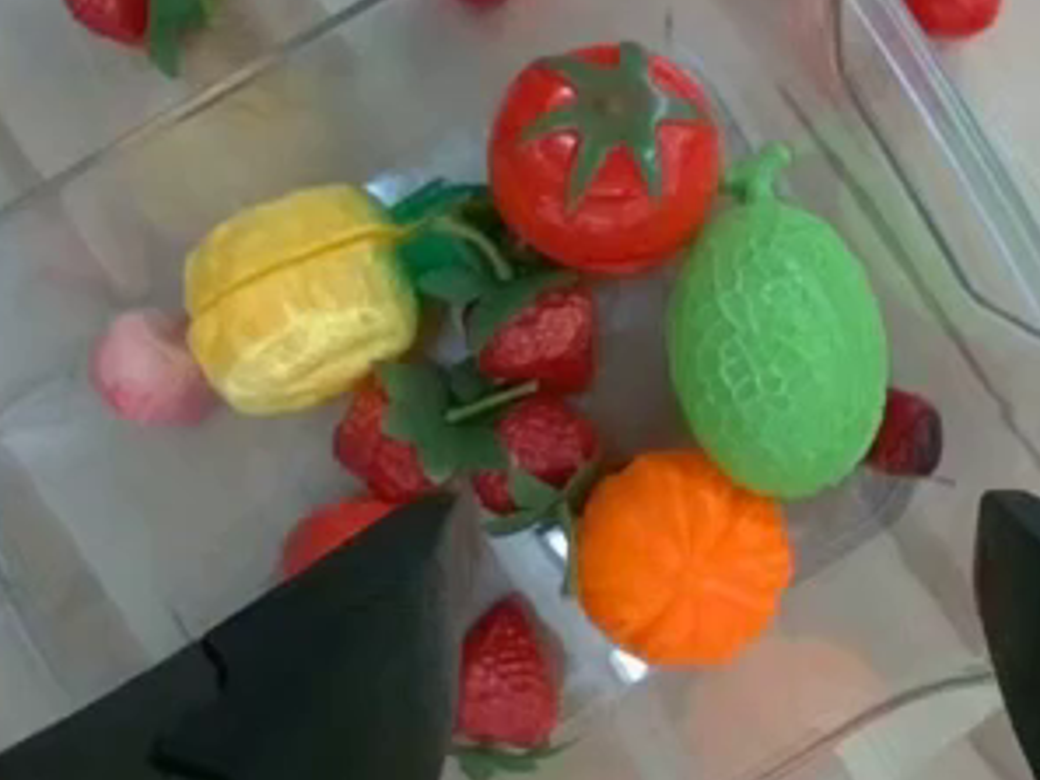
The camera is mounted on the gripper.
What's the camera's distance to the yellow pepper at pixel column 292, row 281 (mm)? approx. 257 millimetres
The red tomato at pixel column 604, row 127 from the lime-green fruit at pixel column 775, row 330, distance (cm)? approx. 5.8 centimetres
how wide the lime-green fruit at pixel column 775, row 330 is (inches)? approx. 2.1 inches
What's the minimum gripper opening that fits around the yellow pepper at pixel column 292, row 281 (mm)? approx. 49 millimetres
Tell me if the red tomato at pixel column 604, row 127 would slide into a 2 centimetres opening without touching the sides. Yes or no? no
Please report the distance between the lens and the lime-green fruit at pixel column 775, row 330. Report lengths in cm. approx. 25.3 centimetres
